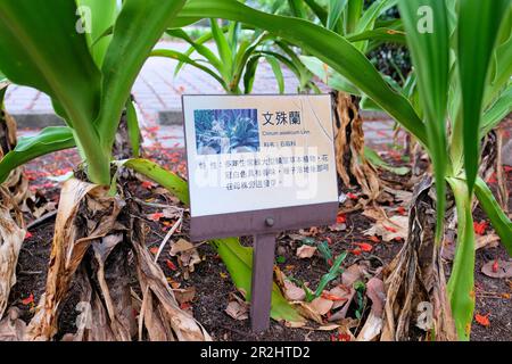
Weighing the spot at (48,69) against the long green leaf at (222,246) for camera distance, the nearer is the spot at (48,69).
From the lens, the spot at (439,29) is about 0.699 metres away.
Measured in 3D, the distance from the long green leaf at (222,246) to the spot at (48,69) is 0.338 metres.
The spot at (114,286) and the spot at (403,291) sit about 0.361 metres from each other.
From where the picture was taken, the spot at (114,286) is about 0.840 metres away.
